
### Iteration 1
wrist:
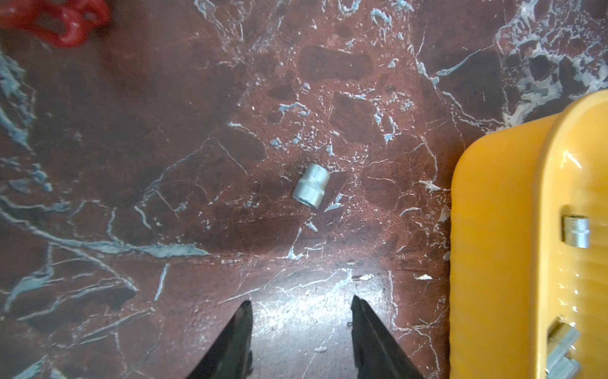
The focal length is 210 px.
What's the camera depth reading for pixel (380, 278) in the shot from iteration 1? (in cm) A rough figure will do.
16
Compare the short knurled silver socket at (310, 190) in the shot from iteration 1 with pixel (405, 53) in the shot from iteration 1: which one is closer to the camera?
short knurled silver socket at (310, 190) in the shot from iteration 1

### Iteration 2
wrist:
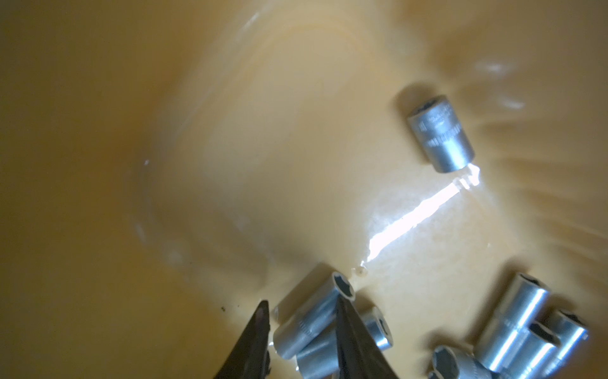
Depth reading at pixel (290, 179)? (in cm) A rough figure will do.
10
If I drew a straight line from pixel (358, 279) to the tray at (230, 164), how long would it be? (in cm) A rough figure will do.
8
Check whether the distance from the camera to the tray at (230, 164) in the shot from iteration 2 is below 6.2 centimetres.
no

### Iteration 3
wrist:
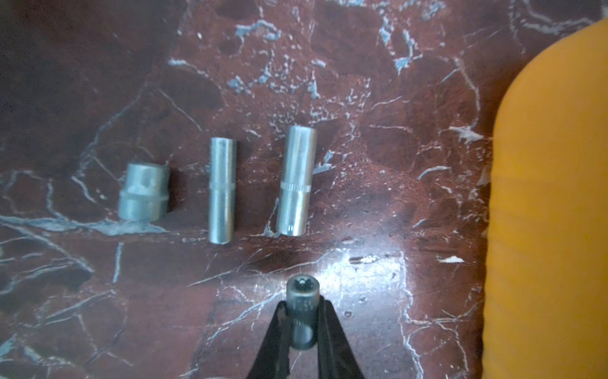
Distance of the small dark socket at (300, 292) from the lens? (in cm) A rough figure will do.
9
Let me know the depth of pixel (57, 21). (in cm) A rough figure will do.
9
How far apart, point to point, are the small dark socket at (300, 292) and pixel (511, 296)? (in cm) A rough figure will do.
10

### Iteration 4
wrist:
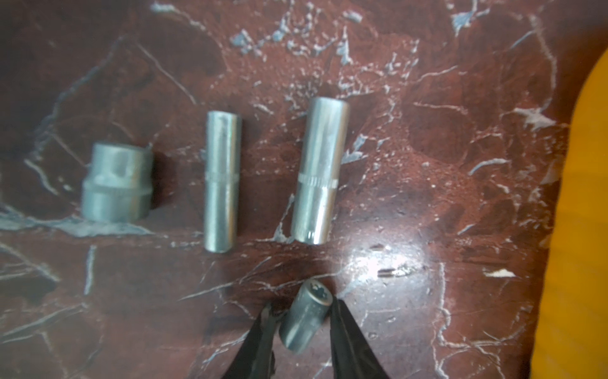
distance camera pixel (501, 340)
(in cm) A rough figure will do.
11

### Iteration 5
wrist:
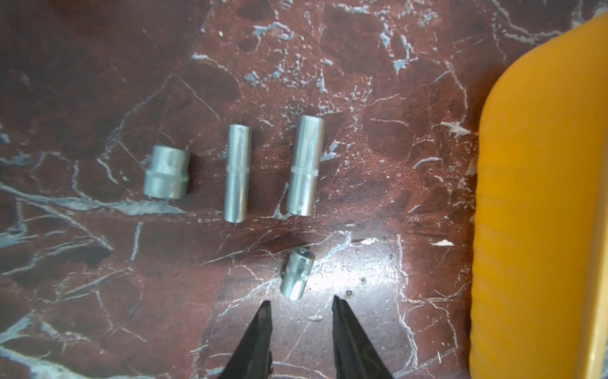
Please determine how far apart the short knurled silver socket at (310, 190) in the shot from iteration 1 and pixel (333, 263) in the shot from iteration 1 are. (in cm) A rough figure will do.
6

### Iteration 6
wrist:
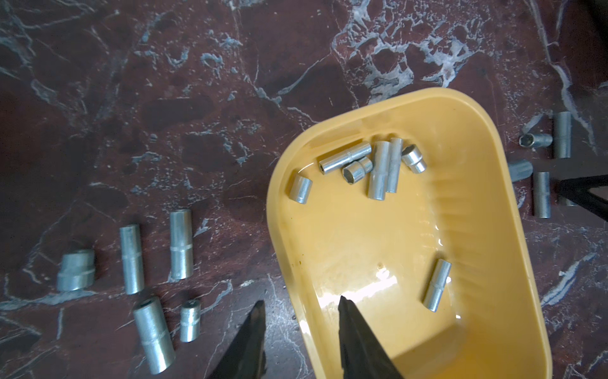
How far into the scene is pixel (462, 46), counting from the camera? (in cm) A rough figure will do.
22
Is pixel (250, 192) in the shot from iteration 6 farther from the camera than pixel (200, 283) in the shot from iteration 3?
yes
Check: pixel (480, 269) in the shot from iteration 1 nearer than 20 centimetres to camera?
yes
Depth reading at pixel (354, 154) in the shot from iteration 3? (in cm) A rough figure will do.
11
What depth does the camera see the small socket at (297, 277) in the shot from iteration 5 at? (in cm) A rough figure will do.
12
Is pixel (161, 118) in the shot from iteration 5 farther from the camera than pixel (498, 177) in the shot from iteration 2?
yes
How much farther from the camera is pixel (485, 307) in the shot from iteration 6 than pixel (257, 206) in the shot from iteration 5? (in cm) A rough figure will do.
7
